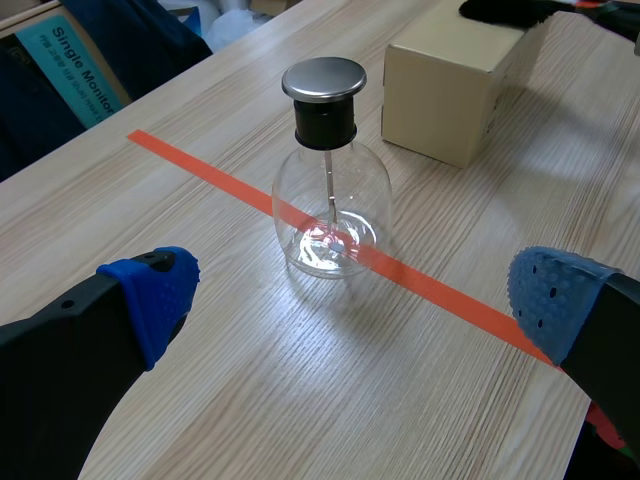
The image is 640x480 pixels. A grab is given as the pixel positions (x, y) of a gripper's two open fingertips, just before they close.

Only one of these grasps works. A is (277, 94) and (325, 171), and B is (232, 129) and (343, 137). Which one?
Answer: A

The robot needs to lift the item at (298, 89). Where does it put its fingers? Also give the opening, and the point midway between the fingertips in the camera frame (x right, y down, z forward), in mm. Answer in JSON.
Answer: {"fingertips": [[267, 125], [381, 136]], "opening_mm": 74, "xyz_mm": [0, -73, 243]}

